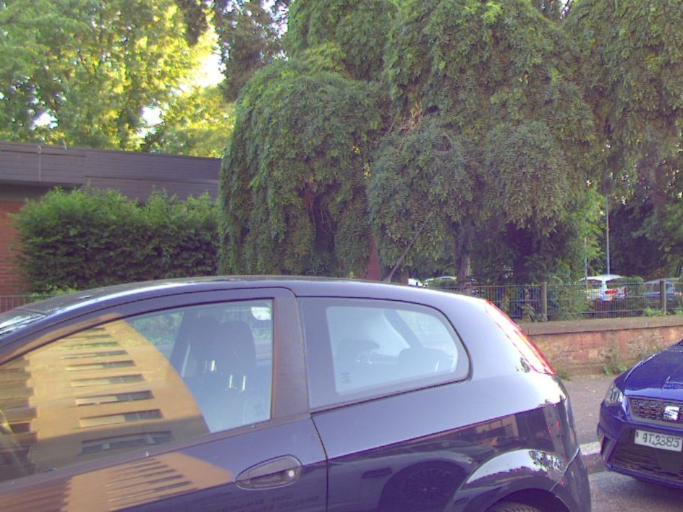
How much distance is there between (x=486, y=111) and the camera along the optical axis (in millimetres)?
9261

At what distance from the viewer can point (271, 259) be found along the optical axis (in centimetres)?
1035

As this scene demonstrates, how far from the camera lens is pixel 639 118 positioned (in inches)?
349

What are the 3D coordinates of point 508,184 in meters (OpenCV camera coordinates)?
(2.06, -0.84, 8.58)

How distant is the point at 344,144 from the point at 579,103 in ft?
10.6

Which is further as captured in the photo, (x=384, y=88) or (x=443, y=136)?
(x=384, y=88)

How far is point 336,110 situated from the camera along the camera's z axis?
9859mm

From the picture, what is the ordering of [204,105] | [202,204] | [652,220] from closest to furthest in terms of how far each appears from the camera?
[202,204]
[652,220]
[204,105]

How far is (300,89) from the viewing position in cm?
1000

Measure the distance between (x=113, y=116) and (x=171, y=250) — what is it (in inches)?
1231

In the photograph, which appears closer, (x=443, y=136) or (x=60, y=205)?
(x=443, y=136)

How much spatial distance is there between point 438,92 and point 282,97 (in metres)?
2.17

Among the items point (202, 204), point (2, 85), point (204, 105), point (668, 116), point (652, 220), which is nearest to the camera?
point (668, 116)

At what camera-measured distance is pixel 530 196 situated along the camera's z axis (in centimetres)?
851

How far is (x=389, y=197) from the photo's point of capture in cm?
897

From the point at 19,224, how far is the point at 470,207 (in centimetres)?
880

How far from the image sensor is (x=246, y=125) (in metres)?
10.8

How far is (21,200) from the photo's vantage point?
1353cm

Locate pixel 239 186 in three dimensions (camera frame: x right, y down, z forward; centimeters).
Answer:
(-150, -100, 1094)

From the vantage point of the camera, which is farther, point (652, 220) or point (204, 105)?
point (204, 105)

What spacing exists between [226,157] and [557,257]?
5.35m

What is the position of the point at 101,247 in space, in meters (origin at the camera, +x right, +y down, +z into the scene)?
(-4.50, -0.16, 14.11)

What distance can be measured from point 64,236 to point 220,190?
4.29 metres
